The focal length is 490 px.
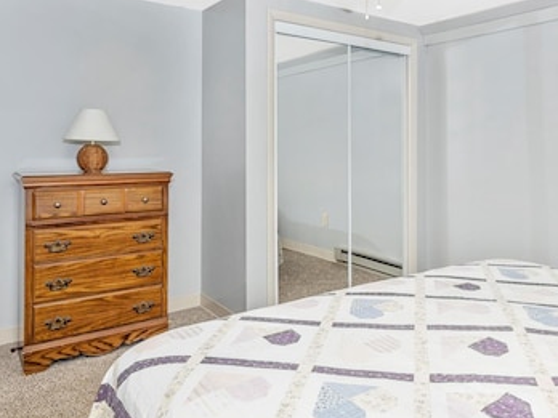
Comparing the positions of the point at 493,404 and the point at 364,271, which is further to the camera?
the point at 364,271

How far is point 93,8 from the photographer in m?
3.51

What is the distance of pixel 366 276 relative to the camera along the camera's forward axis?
393cm

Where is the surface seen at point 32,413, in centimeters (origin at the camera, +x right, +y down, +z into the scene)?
(-112, 95, 270)

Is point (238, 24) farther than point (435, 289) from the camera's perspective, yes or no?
Yes

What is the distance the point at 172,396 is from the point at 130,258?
211 cm

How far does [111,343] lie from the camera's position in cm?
333

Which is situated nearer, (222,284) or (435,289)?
(435,289)

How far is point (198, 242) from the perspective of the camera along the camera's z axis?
160 inches

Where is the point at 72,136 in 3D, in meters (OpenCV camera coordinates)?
(-1.25, -0.47, 3.30)

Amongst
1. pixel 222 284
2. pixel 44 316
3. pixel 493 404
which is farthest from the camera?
pixel 222 284

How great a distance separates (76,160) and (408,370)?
2879mm

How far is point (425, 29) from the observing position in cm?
400

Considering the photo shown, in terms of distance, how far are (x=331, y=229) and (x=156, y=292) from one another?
1.28 m

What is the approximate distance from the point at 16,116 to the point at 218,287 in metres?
1.73

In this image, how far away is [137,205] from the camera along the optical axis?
3348 mm

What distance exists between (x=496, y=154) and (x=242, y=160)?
75.4 inches

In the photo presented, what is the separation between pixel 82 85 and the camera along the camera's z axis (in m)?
3.55

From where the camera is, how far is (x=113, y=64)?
3.62 metres

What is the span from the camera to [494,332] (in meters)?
1.61

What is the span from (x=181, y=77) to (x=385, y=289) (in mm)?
2505

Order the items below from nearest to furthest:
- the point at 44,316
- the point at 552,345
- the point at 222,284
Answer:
the point at 552,345
the point at 44,316
the point at 222,284

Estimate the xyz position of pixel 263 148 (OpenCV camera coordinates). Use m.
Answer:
(-0.08, -0.42, 3.36)
